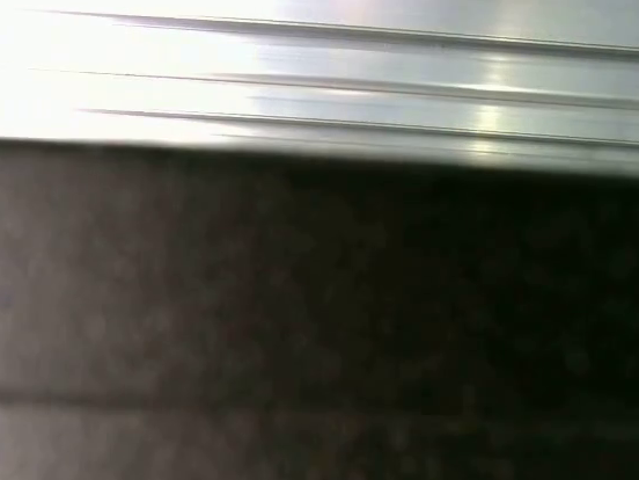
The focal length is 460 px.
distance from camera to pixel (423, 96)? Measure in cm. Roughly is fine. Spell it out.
nineteen centimetres
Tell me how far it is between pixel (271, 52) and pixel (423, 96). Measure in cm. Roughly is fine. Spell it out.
seven centimetres
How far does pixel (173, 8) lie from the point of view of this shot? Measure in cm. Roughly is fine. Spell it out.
nineteen centimetres
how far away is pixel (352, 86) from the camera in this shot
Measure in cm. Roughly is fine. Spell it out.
nineteen centimetres
